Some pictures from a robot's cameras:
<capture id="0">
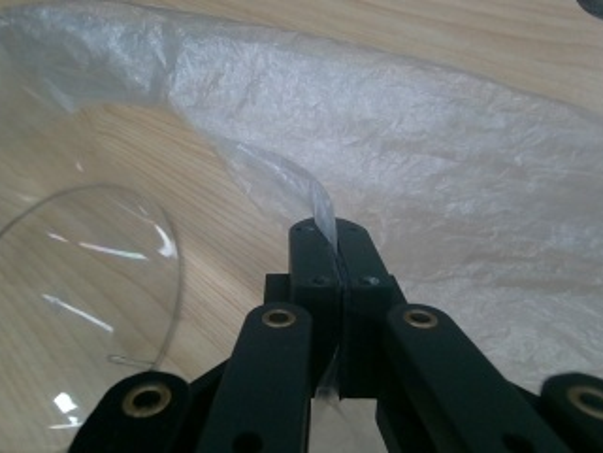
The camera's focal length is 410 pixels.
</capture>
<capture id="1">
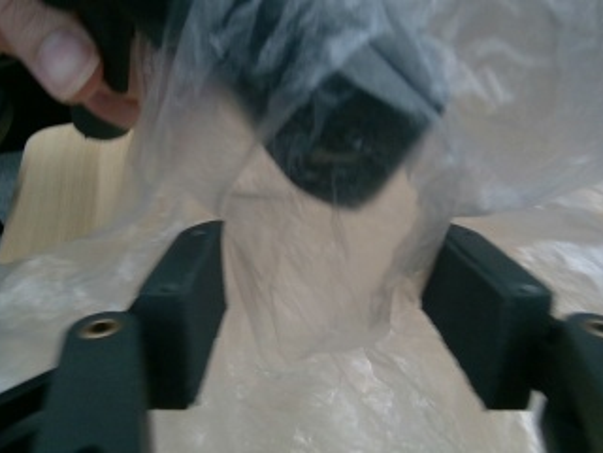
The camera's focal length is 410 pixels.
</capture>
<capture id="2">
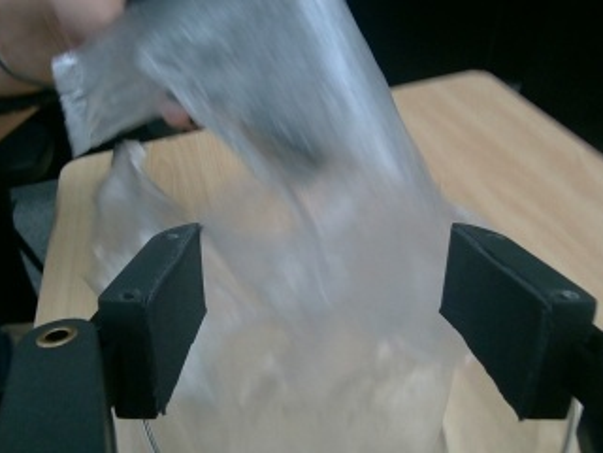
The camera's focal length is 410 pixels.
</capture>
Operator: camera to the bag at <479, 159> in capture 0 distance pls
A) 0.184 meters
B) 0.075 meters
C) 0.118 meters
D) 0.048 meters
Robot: A)
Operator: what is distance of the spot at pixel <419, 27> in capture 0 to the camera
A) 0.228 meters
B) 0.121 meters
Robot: A)
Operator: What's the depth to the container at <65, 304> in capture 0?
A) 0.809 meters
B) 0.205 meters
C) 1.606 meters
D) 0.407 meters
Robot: B)
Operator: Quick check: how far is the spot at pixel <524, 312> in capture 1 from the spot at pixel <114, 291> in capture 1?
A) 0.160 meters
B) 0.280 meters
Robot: B)
